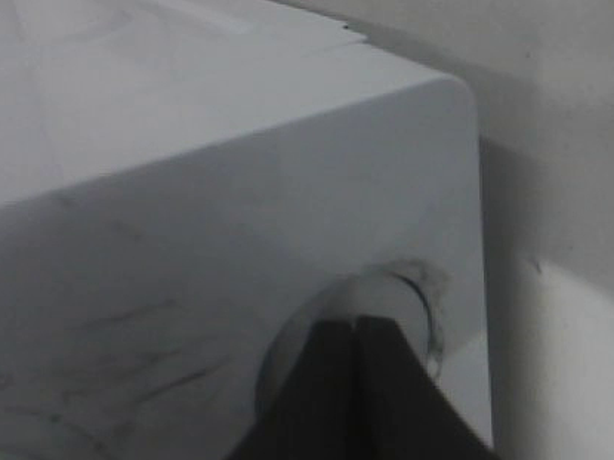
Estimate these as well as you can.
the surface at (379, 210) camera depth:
11.6 cm
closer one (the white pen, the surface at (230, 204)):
white pen not found
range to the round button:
12.6 cm
